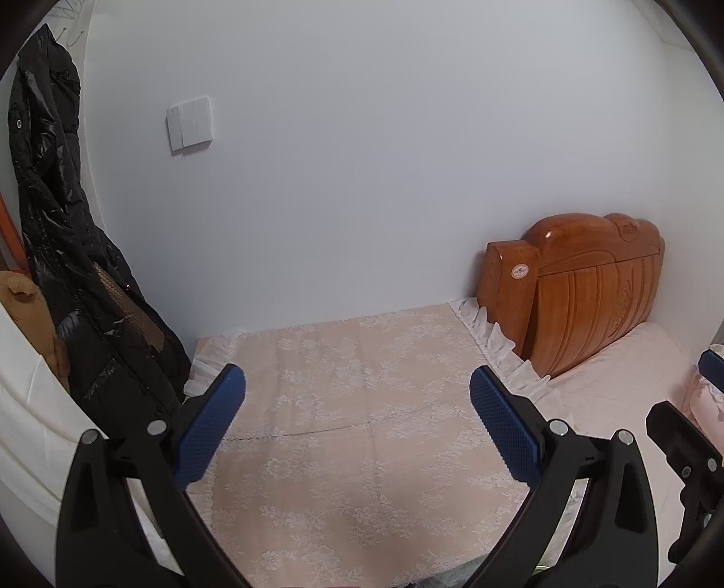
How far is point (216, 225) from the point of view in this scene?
0.50m

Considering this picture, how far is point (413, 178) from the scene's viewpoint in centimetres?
53.0

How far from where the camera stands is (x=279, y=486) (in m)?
0.35

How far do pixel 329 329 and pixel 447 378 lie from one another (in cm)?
29.6

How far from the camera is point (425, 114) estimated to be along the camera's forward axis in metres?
0.46

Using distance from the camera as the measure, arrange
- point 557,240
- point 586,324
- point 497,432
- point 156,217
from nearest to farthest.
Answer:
point 497,432 → point 156,217 → point 557,240 → point 586,324

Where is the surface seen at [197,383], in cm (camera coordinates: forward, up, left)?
(49.5, -18.6, 33.3)

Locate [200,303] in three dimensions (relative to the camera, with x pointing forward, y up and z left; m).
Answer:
(0.586, -0.021, 0.368)

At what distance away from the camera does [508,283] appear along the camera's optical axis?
0.60 meters

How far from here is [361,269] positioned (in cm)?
62.5

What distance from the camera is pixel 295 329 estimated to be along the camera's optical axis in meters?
0.66

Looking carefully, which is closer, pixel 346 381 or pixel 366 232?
pixel 346 381

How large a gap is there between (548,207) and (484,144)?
30.0 centimetres

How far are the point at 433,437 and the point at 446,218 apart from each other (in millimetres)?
456

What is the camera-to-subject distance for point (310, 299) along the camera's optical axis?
2.109ft

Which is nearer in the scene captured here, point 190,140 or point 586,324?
point 190,140

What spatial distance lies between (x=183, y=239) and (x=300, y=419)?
0.43 metres

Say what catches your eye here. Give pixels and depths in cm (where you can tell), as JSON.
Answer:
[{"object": "black puffer jacket", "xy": [59, 253]}, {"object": "light switch", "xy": [190, 125], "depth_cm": 36.8}, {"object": "plain white wall", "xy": [385, 158], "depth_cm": 49.7}, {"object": "lace cloth", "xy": [362, 434]}]
